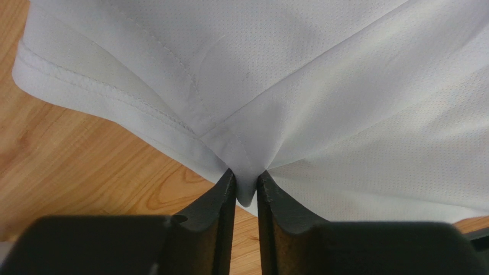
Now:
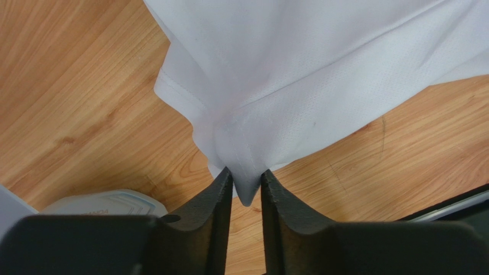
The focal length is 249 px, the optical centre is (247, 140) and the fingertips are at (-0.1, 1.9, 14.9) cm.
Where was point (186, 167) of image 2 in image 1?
[154, 197]
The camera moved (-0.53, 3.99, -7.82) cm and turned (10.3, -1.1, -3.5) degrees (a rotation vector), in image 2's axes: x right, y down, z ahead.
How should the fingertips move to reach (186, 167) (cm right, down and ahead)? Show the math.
In image 1: (154, 197)
Lens distortion: small
Without the rotation = (154, 197) rotated by (-10.3, 1.1, 3.5) degrees = (149, 240)
Parallax in y = 240 - 167 = 73 px
Pixels from centre = 240 - 140 = 100 px
Depth = (focal length · move down - pixels from centre · move ahead) / parallax = (249 · 3.99 - 100 · (-7.82)) / 73 = (993.51 - (-782)) / 73 = 1775.51 / 73 = 24.3 cm
Right of the camera = (x - centre x) · depth / focal length = (186 - 247) · 24.3 / 249 = -6.0 cm
Down from the camera = (y - centre y) · depth / focal length = (167 - 140) · 24.3 / 249 = 2.6 cm
Offset = (right, down, depth) - fingertips = (-6.0, 2.6, 24.3) - (-0.1, 1.9, 14.9) = (-5.9, 0.7, 9.4) cm
Between the fingers? no
